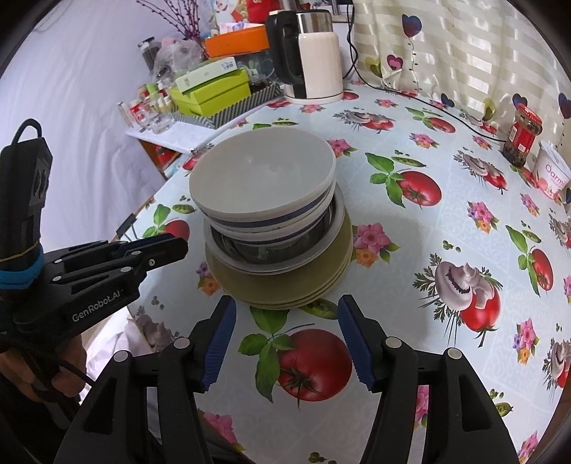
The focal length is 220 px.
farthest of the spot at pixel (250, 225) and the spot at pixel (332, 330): the spot at pixel (332, 330)
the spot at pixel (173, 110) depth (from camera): 0.572 m
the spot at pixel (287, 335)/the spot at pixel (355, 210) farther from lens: the spot at pixel (355, 210)
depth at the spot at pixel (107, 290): 0.083 m
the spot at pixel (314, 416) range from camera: 0.143 m
